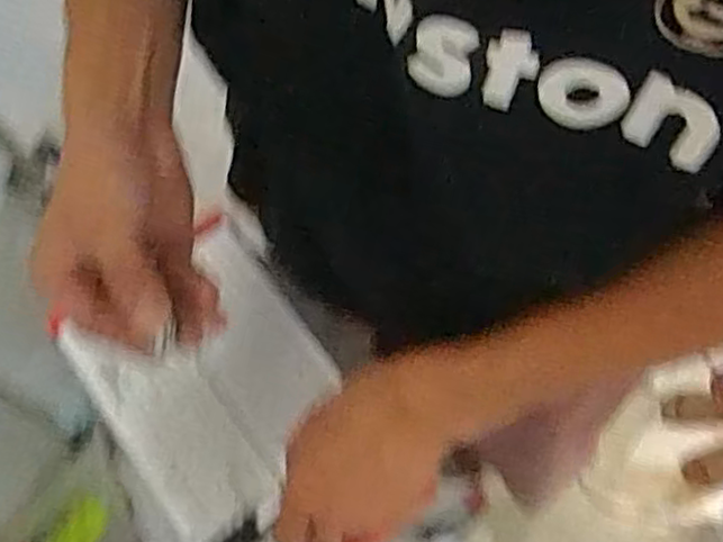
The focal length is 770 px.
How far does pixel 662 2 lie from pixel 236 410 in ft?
1.36

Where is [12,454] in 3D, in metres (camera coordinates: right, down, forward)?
(-0.492, 0.261, 1.124)

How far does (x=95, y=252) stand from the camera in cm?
40.9

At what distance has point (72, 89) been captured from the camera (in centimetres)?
43.2

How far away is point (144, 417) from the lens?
571 mm

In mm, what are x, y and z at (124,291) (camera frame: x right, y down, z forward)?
(-118, 10, 393)

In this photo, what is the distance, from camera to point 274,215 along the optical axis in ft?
1.84

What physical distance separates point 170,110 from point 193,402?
0.739 feet

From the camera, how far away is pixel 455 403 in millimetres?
429

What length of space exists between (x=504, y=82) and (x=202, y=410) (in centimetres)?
36.6

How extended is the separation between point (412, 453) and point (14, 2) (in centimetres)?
58.4

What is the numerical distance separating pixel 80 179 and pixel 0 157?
18.97 inches

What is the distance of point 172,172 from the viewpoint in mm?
445

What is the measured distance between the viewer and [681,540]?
182.7 centimetres

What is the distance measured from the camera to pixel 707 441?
6.142 feet

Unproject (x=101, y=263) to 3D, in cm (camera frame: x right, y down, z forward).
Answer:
(-13.3, -0.4, 40.5)

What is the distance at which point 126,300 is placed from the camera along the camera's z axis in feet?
1.29

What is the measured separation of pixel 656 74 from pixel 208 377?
1.298 ft
